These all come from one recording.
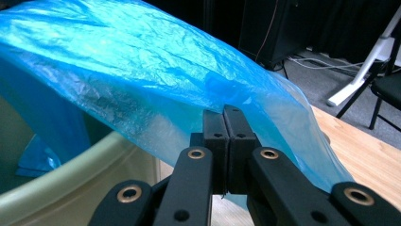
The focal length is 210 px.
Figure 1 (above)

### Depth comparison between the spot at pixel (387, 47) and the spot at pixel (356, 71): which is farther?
The spot at pixel (356, 71) lies farther out.

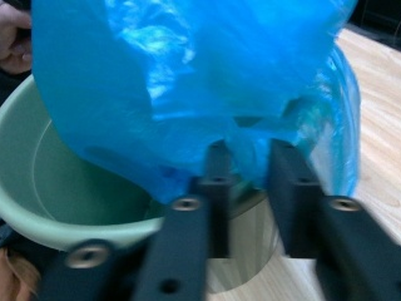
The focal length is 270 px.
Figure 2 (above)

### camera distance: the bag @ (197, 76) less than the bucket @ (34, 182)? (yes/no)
Yes

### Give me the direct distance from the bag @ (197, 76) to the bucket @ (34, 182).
Roughly 0.5 ft in a straight line.

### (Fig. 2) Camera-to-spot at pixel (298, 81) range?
Depth: 0.3 ft.

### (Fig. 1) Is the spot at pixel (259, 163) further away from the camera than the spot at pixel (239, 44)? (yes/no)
No

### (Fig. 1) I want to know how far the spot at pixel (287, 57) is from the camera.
The spot at pixel (287, 57) sits about 5.9 ft away.

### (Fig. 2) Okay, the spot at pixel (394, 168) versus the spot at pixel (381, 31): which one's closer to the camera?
The spot at pixel (394, 168), it seems.

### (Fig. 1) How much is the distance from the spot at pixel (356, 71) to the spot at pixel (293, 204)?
approx 6.9 ft

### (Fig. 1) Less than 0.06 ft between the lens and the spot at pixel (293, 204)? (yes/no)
No

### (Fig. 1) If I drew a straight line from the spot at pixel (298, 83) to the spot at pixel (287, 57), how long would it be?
The distance is about 1.0 ft.

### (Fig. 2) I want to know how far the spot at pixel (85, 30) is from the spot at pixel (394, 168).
Close to 1.2 ft.

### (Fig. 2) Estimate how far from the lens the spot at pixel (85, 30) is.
Estimated at 0.3 ft.

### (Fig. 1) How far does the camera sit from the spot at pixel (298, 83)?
The spot at pixel (298, 83) sits about 5.3 ft away.

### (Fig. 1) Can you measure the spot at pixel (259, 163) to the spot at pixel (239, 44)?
5.7 ft or so.

